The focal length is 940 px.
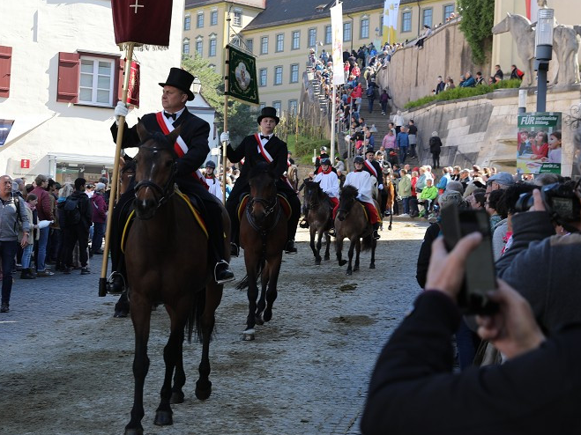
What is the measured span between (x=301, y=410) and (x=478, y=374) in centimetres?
580

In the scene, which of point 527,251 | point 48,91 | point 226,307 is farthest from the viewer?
point 48,91

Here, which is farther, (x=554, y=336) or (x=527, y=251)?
(x=527, y=251)

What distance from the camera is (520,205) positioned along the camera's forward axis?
4632 mm

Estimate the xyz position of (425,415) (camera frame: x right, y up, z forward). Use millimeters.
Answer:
(270, -397, 1934)

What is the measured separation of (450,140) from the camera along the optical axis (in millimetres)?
40695

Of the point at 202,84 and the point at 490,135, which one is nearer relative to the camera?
the point at 490,135

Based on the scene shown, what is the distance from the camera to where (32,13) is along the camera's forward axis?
96.2 feet

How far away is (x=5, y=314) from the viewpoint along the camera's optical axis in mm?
13545

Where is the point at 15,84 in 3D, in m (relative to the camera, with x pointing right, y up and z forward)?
(-8.71, 4.23, 29.14)

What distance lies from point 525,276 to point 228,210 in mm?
9496

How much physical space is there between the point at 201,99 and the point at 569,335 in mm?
35615

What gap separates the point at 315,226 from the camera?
20.5m

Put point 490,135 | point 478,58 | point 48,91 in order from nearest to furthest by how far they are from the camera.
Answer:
point 48,91 → point 490,135 → point 478,58

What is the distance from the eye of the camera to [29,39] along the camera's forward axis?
29297 mm

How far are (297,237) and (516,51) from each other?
23791 mm

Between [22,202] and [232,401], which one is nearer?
[232,401]

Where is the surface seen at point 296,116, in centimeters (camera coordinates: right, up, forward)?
(37, 609, 5678)

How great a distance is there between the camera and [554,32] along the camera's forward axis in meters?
35.6

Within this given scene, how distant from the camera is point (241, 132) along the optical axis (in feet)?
238

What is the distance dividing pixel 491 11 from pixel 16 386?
4494 centimetres

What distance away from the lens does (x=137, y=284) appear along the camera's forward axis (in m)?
7.23

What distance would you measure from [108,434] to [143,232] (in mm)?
1532
